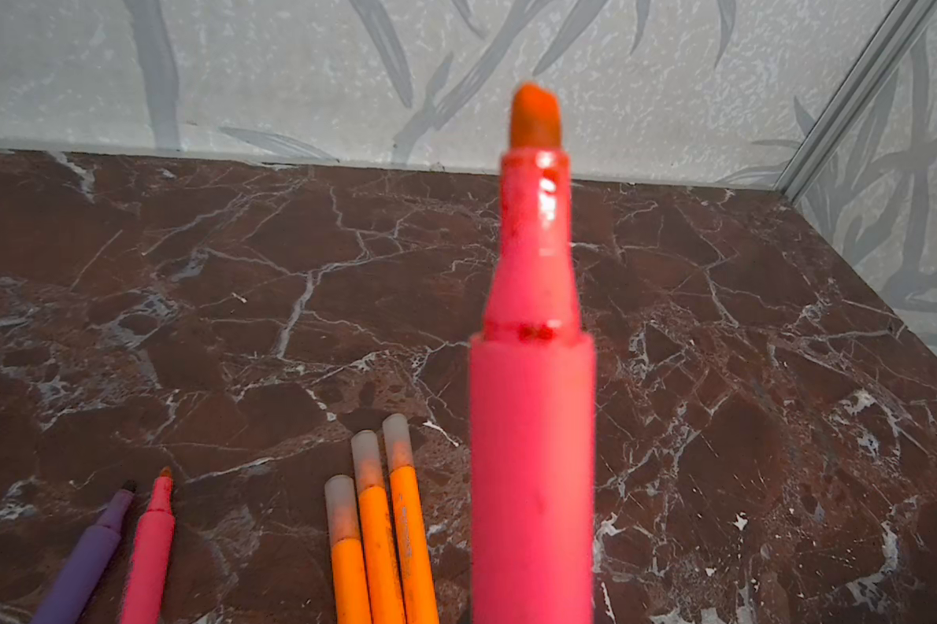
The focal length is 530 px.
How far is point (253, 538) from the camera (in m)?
0.277
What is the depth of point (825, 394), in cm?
50.6
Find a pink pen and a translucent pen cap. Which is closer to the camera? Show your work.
Pink pen: at (530, 351), depth ≈ 5.8 cm
Translucent pen cap: at (341, 485), depth ≈ 29.5 cm
Depths: 5.8 < 29.5
Closer to the camera: pink pen
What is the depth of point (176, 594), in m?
0.252
